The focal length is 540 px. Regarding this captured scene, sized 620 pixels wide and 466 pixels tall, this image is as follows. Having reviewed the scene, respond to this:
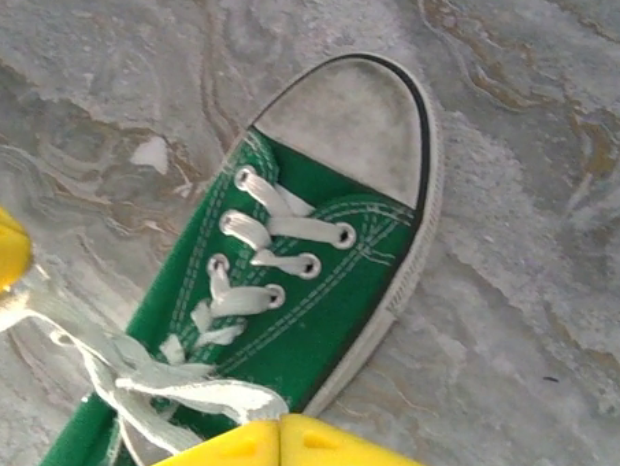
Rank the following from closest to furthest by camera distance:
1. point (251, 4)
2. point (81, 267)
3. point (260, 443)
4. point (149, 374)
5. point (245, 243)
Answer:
1. point (260, 443)
2. point (149, 374)
3. point (245, 243)
4. point (81, 267)
5. point (251, 4)

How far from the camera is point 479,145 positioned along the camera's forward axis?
0.771 ft

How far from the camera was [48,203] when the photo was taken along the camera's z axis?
0.263m

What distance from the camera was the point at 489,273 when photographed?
0.717 feet

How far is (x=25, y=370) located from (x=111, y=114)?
13.4 centimetres

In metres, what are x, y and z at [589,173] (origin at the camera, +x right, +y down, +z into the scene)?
(0.113, -0.024, 0.224)

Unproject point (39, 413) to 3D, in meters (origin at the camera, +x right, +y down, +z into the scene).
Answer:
(-0.123, 0.082, 0.231)

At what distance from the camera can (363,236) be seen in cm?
19.6

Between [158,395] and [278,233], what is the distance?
6.9cm

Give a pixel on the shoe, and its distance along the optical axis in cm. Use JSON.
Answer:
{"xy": [299, 285], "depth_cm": 19.6}

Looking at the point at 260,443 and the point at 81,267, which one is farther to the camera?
the point at 81,267

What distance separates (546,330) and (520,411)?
3.2cm

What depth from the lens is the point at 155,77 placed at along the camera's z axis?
0.902 ft

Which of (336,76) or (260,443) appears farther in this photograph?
(336,76)

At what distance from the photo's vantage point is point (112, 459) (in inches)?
6.77

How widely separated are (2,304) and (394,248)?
13.8cm

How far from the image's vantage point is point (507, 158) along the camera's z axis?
23.1cm

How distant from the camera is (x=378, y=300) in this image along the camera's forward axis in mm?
197
